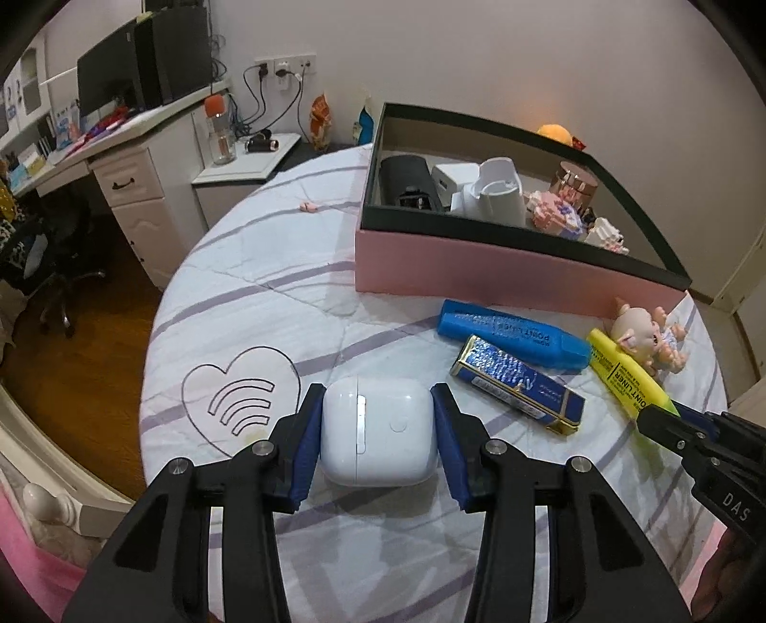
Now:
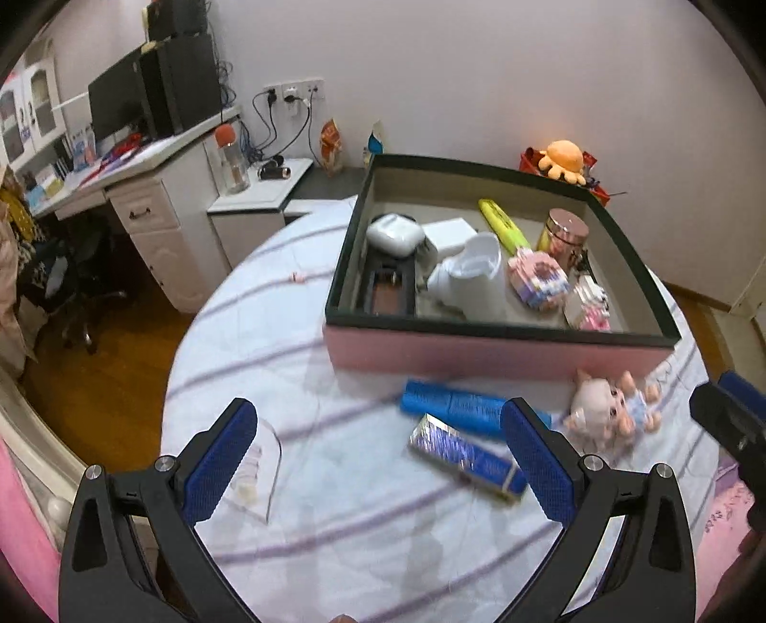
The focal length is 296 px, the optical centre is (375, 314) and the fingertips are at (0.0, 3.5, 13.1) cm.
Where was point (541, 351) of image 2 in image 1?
[575, 274]
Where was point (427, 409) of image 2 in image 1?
[470, 331]
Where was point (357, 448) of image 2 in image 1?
[395, 374]
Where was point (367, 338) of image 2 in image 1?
[405, 242]
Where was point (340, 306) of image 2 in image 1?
[376, 205]
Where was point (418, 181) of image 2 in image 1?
[427, 132]
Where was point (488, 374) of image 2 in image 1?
[524, 301]
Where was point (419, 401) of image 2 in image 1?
[460, 323]
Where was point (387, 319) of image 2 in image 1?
[429, 216]
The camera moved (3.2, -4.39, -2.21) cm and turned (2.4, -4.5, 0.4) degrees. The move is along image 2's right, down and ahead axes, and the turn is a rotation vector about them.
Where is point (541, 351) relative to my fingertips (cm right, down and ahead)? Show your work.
In image 1: (575, 274)
Lens distortion: too large to triangulate
Depth by eye ≈ 16.2 cm
Right of the camera ≈ 10.3 cm
Down from the camera ≈ 2.2 cm
Offset = (right, down, depth) - fingertips = (10.3, 2.2, 16.2) - (0.0, 3.5, 13.1) = (10.3, -1.3, 3.1) cm
Would closing now pinch that exact spot? no
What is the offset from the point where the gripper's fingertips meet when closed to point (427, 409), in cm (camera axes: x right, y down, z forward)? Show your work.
In image 1: (470, 331)
Lens distortion: small
With the camera's turn undone = (470, 331) rotated by (-2.4, 4.5, -0.4) degrees = (497, 343)
Shift in x = 497 - 427 = 70 px
Pixels from centre = 497 - 375 = 122 px
Depth = (focal length * move right - pixels from centre * move ahead) / shift = (296 * 3.2 - 122 * (-2.21)) / 70 = (947.2 - (-269.62)) / 70 = 1216.82 / 70 = 17.4 cm
Right of the camera ≈ 3.2 cm
Down from the camera ≈ 5.8 cm
Offset = (right, down, depth) - fingertips = (3.2, 5.8, 17.4) - (0.0, 3.5, 13.1) = (3.2, 2.3, 4.3) cm
Would closing now pinch that exact spot? no
